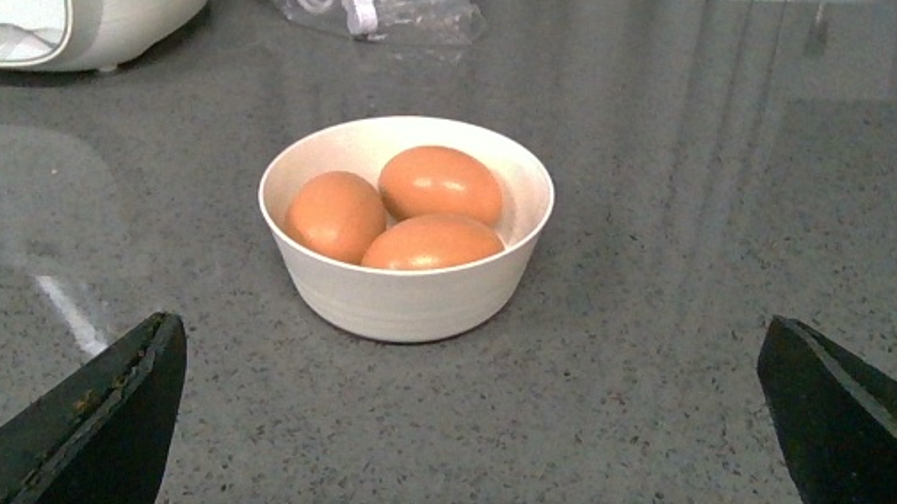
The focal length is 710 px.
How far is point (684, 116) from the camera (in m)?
0.447
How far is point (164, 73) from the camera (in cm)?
49.9
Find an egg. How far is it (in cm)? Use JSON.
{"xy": [428, 241], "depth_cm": 25.6}
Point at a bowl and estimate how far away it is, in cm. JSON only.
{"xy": [372, 303], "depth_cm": 25.1}
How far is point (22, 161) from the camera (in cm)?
39.3
